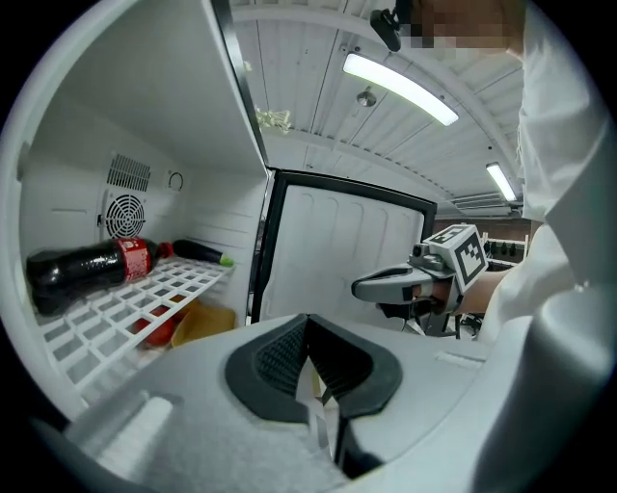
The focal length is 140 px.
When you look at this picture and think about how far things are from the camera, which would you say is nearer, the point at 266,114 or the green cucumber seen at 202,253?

point at 266,114

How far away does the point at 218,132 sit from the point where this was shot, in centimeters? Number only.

16

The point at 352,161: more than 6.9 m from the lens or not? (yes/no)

No

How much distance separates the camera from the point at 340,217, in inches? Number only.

13

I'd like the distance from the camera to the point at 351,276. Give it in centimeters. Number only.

34

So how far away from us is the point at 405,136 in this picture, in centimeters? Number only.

171

